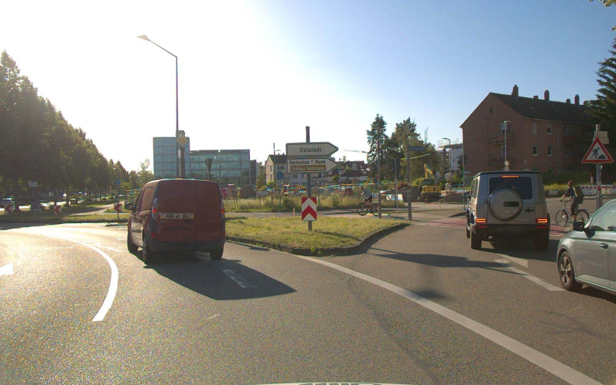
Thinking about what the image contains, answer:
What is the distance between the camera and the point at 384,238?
16.0 metres

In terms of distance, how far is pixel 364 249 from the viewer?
43.2ft

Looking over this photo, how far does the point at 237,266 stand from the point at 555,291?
5.73 m

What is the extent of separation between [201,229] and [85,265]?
7.98 ft

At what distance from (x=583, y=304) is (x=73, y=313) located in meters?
6.51

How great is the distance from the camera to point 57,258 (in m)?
11.9

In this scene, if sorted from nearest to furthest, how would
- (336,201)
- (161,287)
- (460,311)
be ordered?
(460,311), (161,287), (336,201)

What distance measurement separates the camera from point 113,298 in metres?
7.35

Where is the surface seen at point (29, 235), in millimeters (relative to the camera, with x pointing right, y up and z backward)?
(-10232, -1506, -19238)

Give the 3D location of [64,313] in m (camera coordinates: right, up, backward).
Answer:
(-3.03, -1.44, -6.52)

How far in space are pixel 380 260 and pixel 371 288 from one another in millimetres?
3202

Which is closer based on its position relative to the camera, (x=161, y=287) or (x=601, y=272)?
(x=601, y=272)

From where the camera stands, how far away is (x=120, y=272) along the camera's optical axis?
9.93m

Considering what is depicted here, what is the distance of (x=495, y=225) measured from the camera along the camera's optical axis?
1289 centimetres

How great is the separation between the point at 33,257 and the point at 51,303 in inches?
236

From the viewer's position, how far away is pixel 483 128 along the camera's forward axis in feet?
230

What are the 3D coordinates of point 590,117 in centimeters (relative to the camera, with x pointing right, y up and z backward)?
(3586, 913, -6561)

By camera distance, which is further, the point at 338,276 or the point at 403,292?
the point at 338,276

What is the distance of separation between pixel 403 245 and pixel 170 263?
6173 mm

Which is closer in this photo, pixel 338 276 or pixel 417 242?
pixel 338 276

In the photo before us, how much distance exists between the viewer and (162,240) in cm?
1069

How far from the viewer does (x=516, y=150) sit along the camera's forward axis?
6615 centimetres

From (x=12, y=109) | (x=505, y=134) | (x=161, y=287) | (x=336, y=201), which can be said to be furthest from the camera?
(x=505, y=134)
